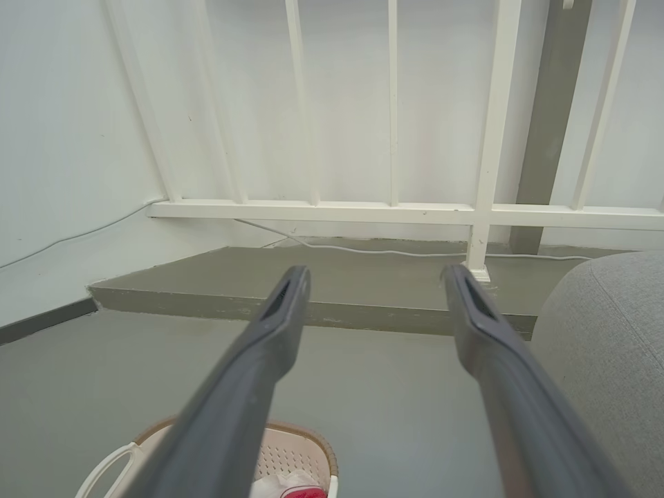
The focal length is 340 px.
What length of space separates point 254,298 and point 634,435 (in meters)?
0.727

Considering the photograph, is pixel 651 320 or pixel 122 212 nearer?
pixel 651 320

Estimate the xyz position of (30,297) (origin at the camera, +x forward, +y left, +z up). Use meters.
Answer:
(0.885, 0.755, -0.122)

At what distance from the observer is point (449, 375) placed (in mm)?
649

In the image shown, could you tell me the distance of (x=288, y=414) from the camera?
0.621 meters

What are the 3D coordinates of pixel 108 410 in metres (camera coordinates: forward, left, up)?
(0.674, 0.428, -0.311)

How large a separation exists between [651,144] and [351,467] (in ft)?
3.013

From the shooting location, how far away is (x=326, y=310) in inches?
31.30

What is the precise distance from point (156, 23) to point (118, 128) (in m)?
0.259

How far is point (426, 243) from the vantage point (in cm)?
100.1

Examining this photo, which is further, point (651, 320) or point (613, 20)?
point (613, 20)

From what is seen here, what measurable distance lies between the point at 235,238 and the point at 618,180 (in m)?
1.058

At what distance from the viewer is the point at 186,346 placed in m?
0.809

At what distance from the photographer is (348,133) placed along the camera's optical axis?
95.8 cm

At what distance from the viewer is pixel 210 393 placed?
2.67 inches

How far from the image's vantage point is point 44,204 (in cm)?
82.4

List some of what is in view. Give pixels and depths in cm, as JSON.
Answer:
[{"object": "basket", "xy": [309, 443], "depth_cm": 44.5}]

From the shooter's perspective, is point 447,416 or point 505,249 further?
point 505,249
